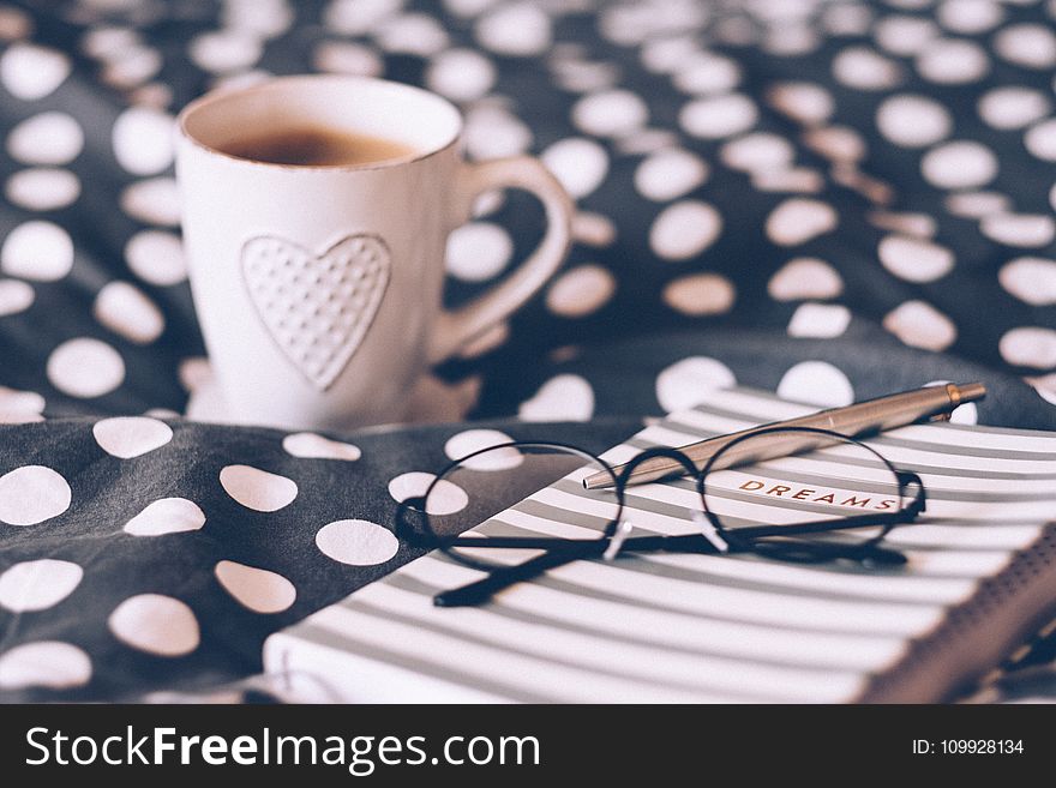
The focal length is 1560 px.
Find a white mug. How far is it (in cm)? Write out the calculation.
Position in the image: (339, 248)
Edge pixels: (213, 367), (461, 126)
Size in pixels = √((461 - 213)² + (367 - 126)²) = 346 px
Real size ≈ 10.1 cm
Depth = focal length · real size / size in pixels = 1560 · 10.1 / 346 = 45.5 cm
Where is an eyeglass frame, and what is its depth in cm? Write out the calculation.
Position in the image: (677, 545)
Edge pixels: (396, 534), (925, 505)
Size in pixels = √((925 - 396)² + (534 - 505)²) = 530 px
Real size ≈ 13.1 cm
Depth = focal length · real size / size in pixels = 1560 · 13.1 / 530 = 38.6 cm
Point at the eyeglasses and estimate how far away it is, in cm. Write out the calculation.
Position in the image: (670, 513)
Edge pixels: (400, 521), (925, 495)
Size in pixels = √((925 - 400)² + (521 - 495)²) = 526 px
Real size ≈ 13.6 cm
Depth = focal length · real size / size in pixels = 1560 · 13.6 / 526 = 40.3 cm
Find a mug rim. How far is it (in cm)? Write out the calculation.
Position in the image: (316, 79)
Edge pixels: (177, 118), (462, 122)
Size in pixels = √((462 - 177)² + (122 - 118)²) = 285 px
Real size ≈ 8.6 cm
Depth = focal length · real size / size in pixels = 1560 · 8.6 / 285 = 47.1 cm
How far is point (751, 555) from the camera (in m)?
0.38
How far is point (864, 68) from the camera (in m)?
0.65
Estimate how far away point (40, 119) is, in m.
0.59
